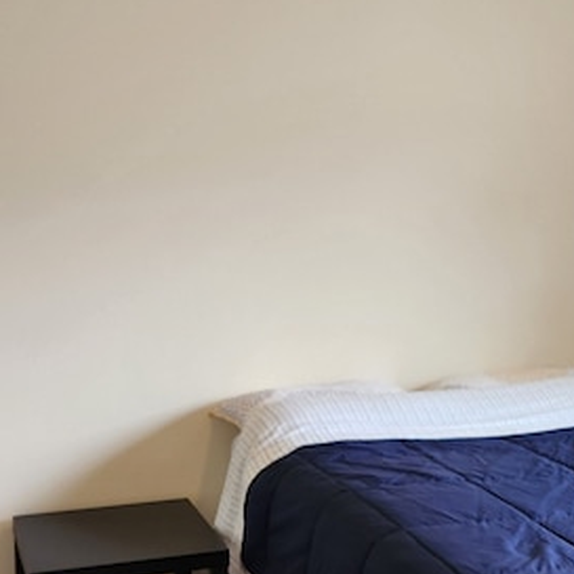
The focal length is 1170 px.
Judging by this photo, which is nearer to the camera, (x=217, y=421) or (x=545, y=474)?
(x=545, y=474)

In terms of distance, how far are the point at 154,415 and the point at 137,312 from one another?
30 centimetres

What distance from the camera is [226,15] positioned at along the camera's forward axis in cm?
332

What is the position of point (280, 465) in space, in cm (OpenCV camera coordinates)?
(-1, 45, 295)

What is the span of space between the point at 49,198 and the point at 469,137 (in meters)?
1.27

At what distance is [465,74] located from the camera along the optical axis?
356cm

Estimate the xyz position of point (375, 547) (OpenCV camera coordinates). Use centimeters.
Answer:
(18, 53, 238)

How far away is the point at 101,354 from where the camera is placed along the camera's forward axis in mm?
3296

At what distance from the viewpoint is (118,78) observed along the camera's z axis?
324cm

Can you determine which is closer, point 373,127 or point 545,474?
point 545,474

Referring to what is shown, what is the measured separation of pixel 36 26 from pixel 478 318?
156cm

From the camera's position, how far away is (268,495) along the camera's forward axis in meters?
2.94

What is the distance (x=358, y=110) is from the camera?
3.46 metres

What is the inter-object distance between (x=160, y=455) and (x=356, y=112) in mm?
1148

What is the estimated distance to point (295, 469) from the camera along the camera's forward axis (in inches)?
114

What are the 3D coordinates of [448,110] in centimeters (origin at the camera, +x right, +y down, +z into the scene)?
(49, -54, 355)

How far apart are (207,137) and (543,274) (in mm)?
1174

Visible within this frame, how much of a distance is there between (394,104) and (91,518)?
1477 millimetres

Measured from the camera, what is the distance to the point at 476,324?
12.0 ft

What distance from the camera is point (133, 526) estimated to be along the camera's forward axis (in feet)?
10.2
